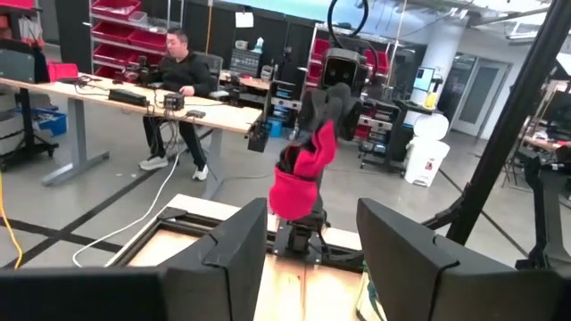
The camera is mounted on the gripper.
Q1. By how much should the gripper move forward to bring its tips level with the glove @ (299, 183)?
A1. Looks like 22.8 centimetres.

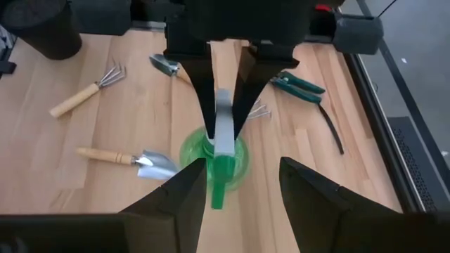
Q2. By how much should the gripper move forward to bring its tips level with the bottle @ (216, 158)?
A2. Looks like 3.8 centimetres.

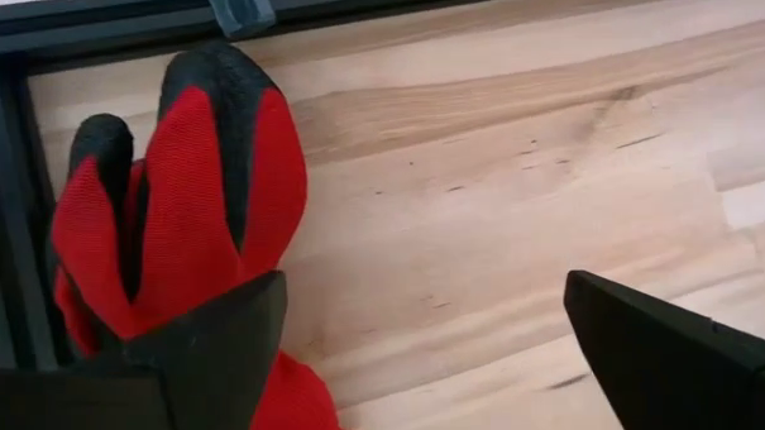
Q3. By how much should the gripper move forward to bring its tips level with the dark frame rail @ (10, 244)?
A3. Looks like 4.7 centimetres.

